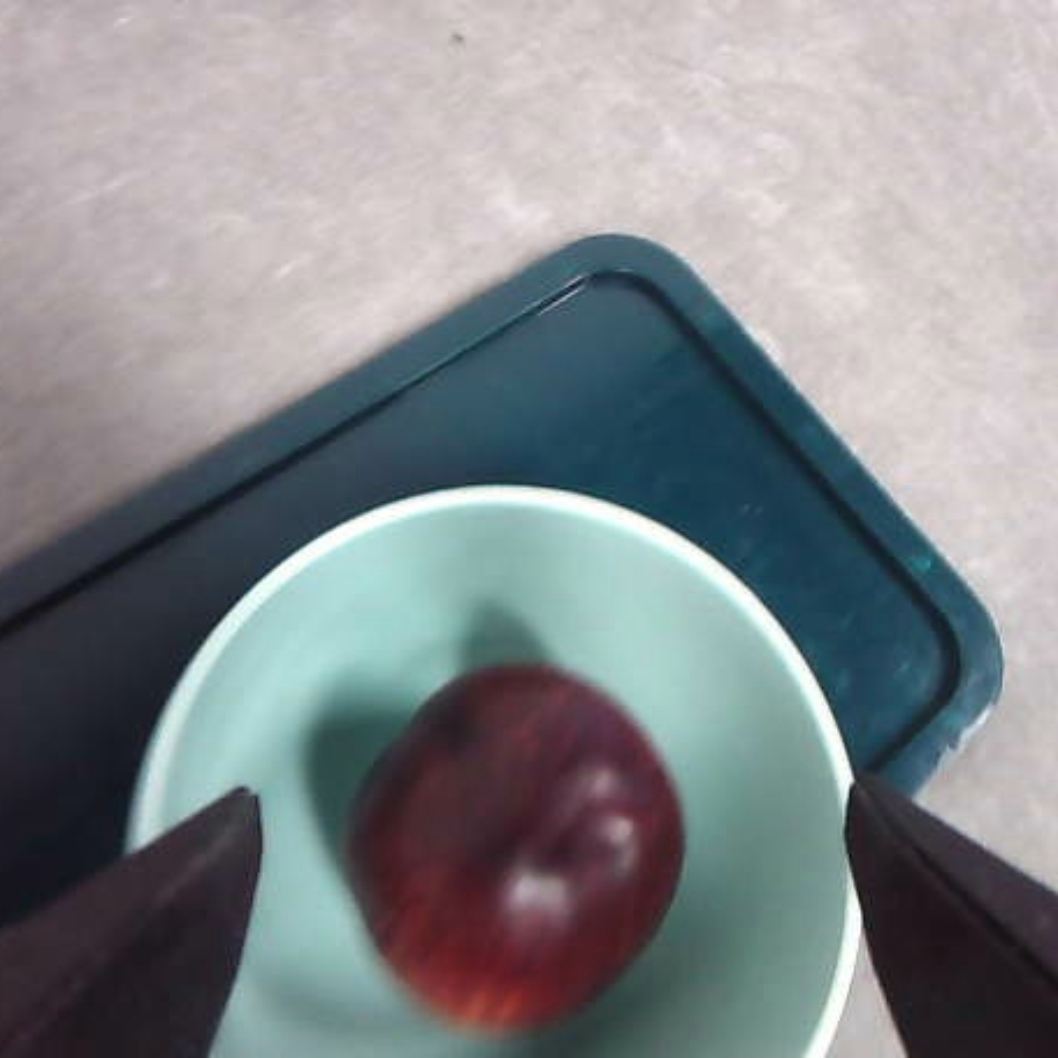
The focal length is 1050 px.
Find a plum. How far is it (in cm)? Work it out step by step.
Pixel: (516, 845)
Edges: (407, 982), (626, 715)
Apparent size = sqrt((626 - 407)**2 + (982 - 715)**2) = 345 px
Actual size ~ 6.0 cm
Distance = focal length * actual size / apparent size = 1050 * 6.0 / 345 = 18.3 cm
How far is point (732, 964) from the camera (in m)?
0.199
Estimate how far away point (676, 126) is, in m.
0.320
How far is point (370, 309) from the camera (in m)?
0.271
